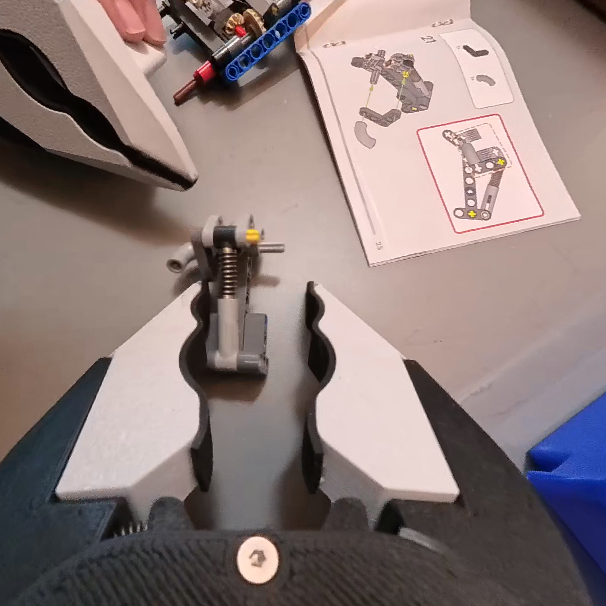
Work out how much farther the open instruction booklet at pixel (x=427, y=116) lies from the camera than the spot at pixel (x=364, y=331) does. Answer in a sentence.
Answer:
Subtracting the depth of the spot at pixel (x=364, y=331) from that of the open instruction booklet at pixel (x=427, y=116) gives 8.8 cm.
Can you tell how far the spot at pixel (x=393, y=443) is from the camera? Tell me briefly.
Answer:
The spot at pixel (x=393, y=443) sits 7.3 cm from the camera.
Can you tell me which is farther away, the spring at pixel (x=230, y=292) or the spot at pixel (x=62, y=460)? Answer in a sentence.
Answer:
Given the spring at pixel (x=230, y=292) and the spot at pixel (x=62, y=460), the farther one from the lens is the spring at pixel (x=230, y=292).
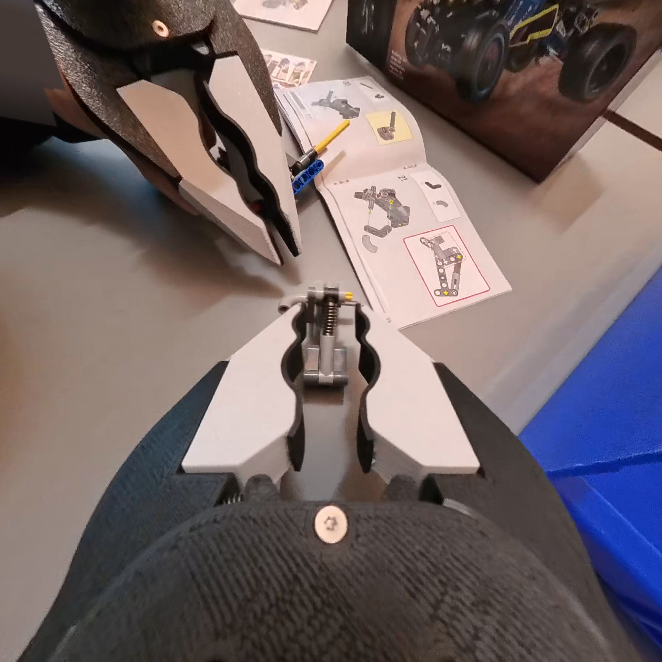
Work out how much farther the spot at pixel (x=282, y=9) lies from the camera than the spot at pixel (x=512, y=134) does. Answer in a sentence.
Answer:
Subtracting the depth of the spot at pixel (x=512, y=134) from that of the spot at pixel (x=282, y=9) gives 8.8 cm.
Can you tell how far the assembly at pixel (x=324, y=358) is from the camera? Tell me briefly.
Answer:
The assembly at pixel (x=324, y=358) sits 14.8 cm from the camera.
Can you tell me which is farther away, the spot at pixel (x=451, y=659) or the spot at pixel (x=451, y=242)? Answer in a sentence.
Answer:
Given the spot at pixel (x=451, y=659) and the spot at pixel (x=451, y=242), the farther one from the lens is the spot at pixel (x=451, y=242).
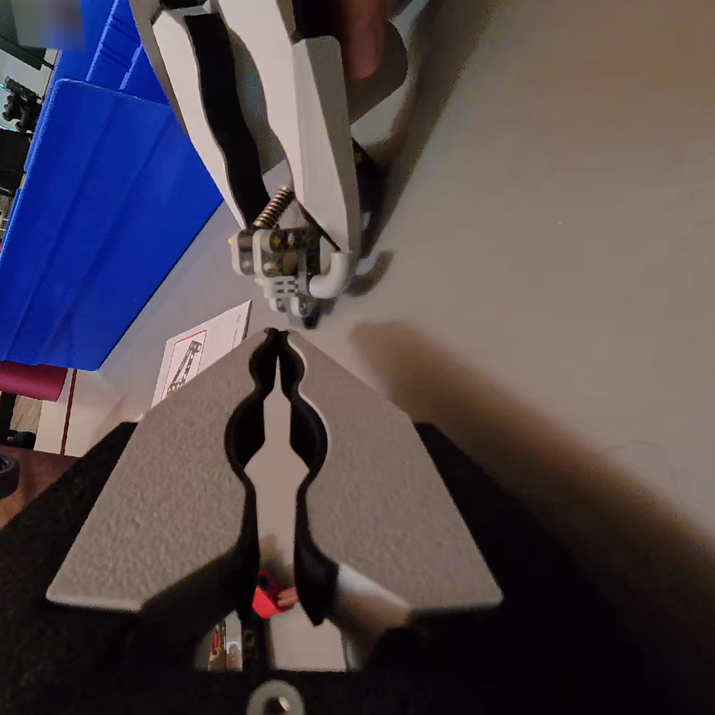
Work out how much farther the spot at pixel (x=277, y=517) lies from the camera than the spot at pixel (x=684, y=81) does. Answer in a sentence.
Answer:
Subtracting the depth of the spot at pixel (x=684, y=81) from that of the spot at pixel (x=277, y=517) gives 5.3 cm.
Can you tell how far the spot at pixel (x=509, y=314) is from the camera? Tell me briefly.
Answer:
The spot at pixel (x=509, y=314) sits 12.8 cm from the camera.
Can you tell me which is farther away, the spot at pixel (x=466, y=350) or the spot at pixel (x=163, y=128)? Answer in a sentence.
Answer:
Given the spot at pixel (x=466, y=350) and the spot at pixel (x=163, y=128), the farther one from the lens is the spot at pixel (x=163, y=128).
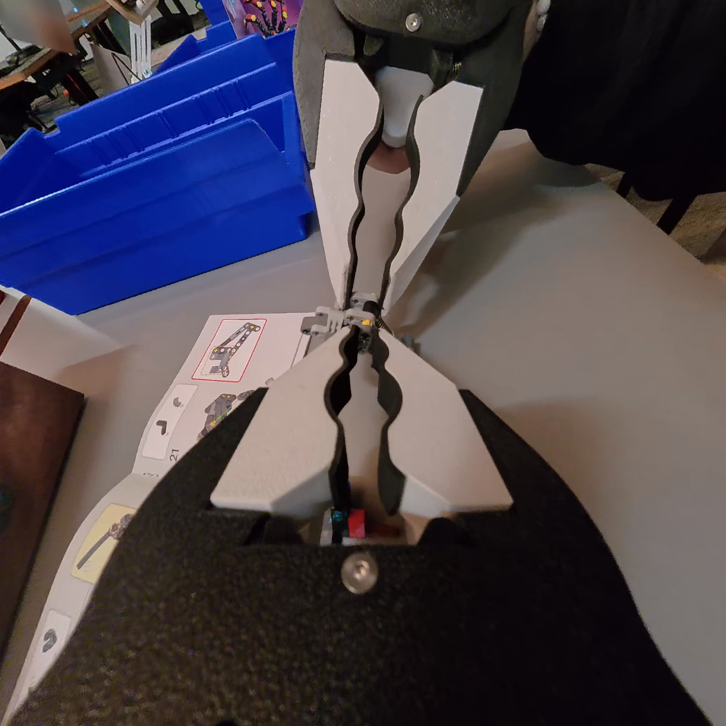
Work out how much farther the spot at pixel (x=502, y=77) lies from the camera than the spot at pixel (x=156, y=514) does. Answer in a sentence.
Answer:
Subtracting the depth of the spot at pixel (x=156, y=514) from that of the spot at pixel (x=502, y=77) gives 6.3 cm.
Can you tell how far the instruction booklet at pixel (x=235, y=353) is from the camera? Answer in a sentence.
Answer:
The instruction booklet at pixel (x=235, y=353) sits 23.7 cm from the camera.
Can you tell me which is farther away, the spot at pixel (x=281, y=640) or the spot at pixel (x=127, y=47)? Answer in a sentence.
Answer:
Given the spot at pixel (x=281, y=640) and the spot at pixel (x=127, y=47), the farther one from the lens is the spot at pixel (x=127, y=47).
